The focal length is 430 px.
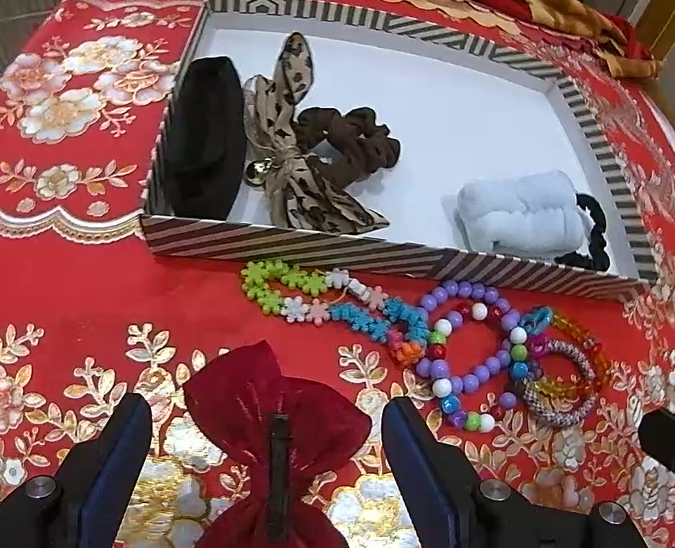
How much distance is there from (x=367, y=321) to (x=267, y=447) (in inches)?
3.15

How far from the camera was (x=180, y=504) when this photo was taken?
0.162 meters

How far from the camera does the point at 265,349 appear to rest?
0.193 m

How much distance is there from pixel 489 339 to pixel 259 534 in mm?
158

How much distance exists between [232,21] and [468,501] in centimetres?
36.0

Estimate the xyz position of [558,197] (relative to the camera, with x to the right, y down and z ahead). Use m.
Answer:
(0.137, -0.048, 0.240)

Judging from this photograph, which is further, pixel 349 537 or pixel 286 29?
pixel 286 29

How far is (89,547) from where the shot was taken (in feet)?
0.189

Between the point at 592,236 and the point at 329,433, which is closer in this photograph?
the point at 329,433

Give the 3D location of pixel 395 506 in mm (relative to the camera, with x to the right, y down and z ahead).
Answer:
(31, 108, 183)

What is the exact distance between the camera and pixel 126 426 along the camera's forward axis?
89mm

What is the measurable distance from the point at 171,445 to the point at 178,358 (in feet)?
0.138

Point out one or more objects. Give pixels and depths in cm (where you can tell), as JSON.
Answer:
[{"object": "black band", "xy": [204, 137]}, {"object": "striped tray", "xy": [341, 256], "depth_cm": 21.2}, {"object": "leopard bow", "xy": [292, 151], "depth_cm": 23.5}, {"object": "dark red velvet bow clip", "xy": [274, 477], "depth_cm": 16.2}]

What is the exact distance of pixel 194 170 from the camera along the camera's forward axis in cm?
18.4

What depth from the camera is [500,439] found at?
0.209 meters

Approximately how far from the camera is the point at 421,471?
0.290 ft

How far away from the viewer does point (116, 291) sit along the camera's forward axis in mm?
200

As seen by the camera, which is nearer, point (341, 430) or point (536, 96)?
point (341, 430)
